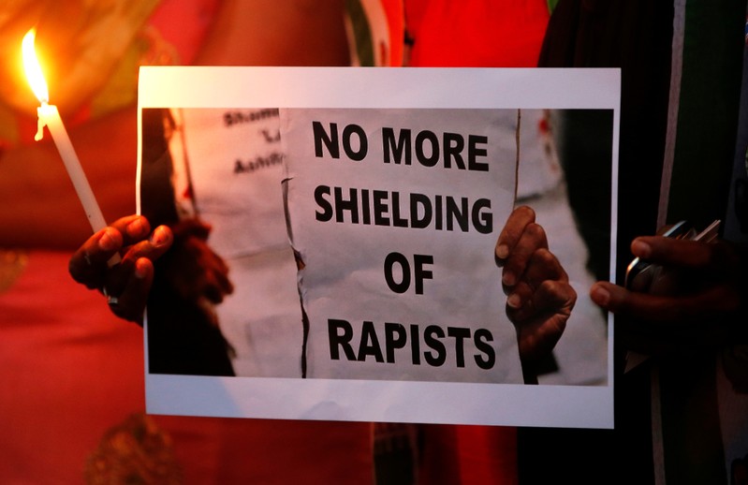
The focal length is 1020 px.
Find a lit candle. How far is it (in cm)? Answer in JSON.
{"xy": [59, 134], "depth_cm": 62.9}
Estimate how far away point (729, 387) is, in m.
0.661
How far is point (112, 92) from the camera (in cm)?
69.8
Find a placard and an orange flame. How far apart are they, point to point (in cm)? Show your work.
Placard: pixel (363, 243), depth: about 63.9 cm
Orange flame: pixel (34, 67), depth: about 63.7 cm
Difference across the image: about 23.4 cm
Depth difference = 63.9 - 63.7 = 0.2 cm
Distance = sqrt(difference across the image^2 + depth difference^2) = sqrt(23.4^2 + 0.2^2) = 23.4 cm
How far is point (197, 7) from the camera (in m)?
0.698
